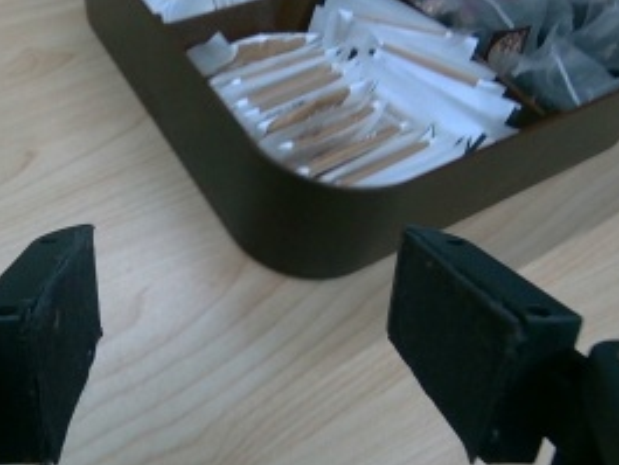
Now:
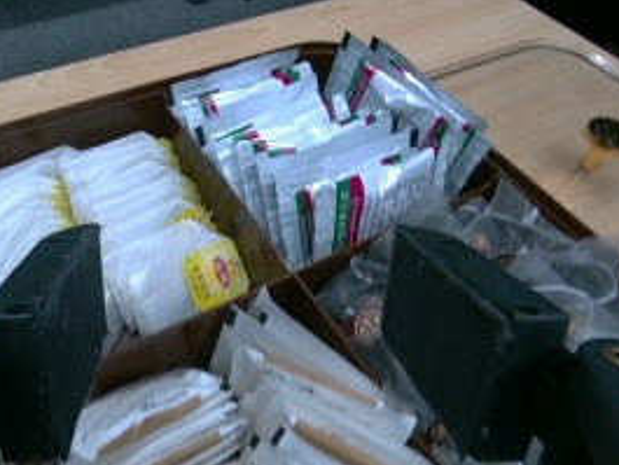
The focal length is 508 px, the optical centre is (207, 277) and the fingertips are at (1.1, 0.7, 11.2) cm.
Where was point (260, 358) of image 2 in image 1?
[350, 16]
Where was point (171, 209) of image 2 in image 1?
out of view
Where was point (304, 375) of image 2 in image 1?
[388, 24]
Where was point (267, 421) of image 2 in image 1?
[362, 45]
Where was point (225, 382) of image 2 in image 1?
[321, 35]
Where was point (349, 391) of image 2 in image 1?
[424, 29]
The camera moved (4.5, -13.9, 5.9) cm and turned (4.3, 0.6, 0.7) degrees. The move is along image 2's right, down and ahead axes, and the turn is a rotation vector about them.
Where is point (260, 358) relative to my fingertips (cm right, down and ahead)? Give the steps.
Same point in image 1: (350, 16)
Lens distortion: small
Corrected for the turn = (350, 16) rotated by (-4.3, -0.6, -0.7) degrees = (337, 62)
Shift in y = 62 - 358 = -296 px
Pixels from centre = 62 - 277 = -215 px
Depth = (focal length · move down - pixels from centre · move ahead) / shift = (508 · (-13.9) - (-215) · 5.9) / (-296) = (-7061.2 - (-1268.5)) / (-296) = -5792.7 / (-296) = 19.6 cm
Right of the camera = (x - centre x) · depth / focal length = (260 - 207) · 19.6 / 508 = 2.0 cm
Down from the camera = (y - centre y) · depth / focal length = (358 - 277) · 19.6 / 508 = 3.1 cm
From the fingertips = (right, down, depth) - fingertips = (2.0, 3.1, 19.6) - (1.1, 0.7, 11.2) = (0.9, 2.4, 8.4) cm
Is that point where the fingertips would close? no
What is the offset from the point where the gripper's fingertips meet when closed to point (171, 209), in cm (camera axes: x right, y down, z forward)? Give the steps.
Same point in image 1: out of view, so can't triangulate
Estimated depth ≈ 24.7 cm
Right of the camera = (x - centre x) · depth / focal length = (171 - 207) · 24.7 / 508 = -1.8 cm
Down from the camera = (y - centre y) · depth / focal length = (209 - 277) · 24.7 / 508 = -3.3 cm
From the fingertips = (right, down, depth) - fingertips = (-1.8, -3.3, 24.7) - (1.1, 0.7, 11.2) = (-2.9, -4.0, 13.5) cm
Is that point where the fingertips would close? no
